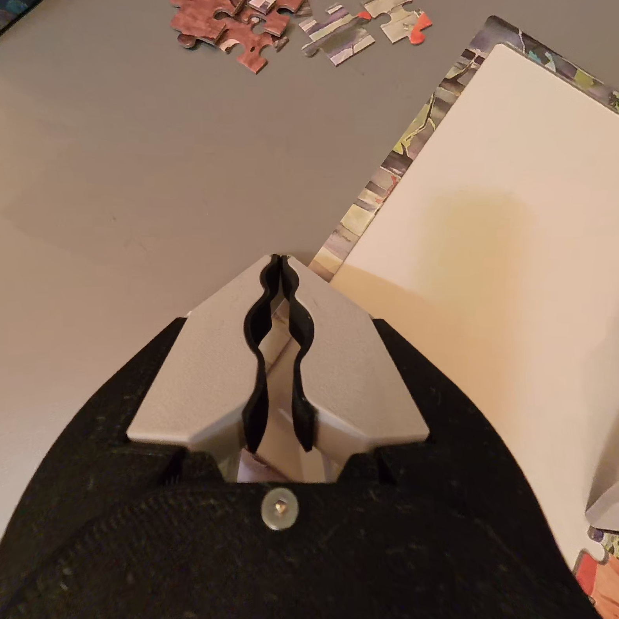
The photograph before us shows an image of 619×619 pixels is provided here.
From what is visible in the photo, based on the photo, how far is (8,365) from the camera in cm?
12.4

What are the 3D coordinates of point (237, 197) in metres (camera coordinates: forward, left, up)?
(0.153, 0.037, 0.057)

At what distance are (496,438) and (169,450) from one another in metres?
0.067

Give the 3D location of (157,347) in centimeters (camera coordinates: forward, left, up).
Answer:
(8.4, 4.2, -1.0)

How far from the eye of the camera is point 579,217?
0.183 m

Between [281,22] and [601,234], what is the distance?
8.34 inches

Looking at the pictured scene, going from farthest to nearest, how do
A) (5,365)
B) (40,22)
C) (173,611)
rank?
(40,22), (5,365), (173,611)

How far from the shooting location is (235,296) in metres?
0.104

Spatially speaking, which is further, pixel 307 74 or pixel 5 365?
pixel 307 74

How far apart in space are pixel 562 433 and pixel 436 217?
0.118m

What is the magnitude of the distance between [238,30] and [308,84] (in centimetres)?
5.1

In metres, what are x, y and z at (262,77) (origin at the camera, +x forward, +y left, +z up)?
(0.166, 0.027, 0.129)

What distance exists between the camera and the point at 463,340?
6.32 inches

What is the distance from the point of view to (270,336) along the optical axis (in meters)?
0.146

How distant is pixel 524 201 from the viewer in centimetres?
17.9

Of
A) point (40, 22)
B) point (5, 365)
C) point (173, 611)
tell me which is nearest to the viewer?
point (173, 611)

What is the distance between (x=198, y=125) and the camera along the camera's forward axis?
0.509 feet

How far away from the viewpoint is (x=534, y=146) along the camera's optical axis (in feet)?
0.610

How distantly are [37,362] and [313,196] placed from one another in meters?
0.147

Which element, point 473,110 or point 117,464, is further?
point 473,110

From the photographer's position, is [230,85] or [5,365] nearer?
[5,365]

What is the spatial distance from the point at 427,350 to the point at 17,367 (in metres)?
0.182

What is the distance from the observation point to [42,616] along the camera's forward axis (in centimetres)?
3.9
